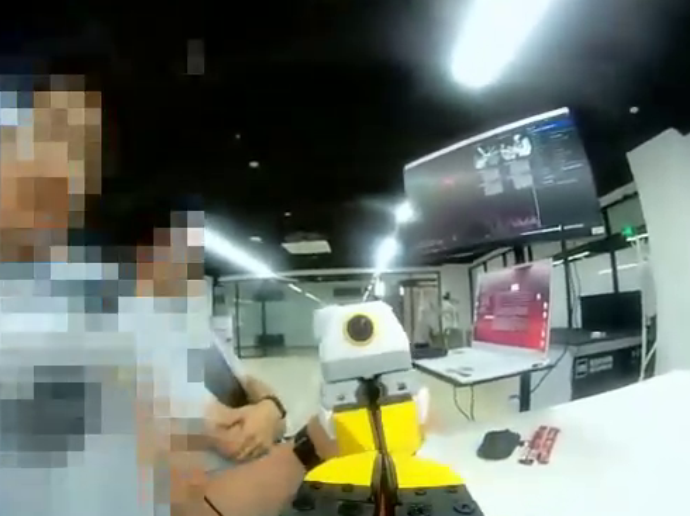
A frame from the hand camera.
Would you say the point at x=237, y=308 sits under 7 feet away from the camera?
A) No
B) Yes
A)
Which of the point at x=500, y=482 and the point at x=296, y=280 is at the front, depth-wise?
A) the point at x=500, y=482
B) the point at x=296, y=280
A)
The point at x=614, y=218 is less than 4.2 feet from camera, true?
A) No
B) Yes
A)
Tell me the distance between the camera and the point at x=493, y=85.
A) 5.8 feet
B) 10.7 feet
A)
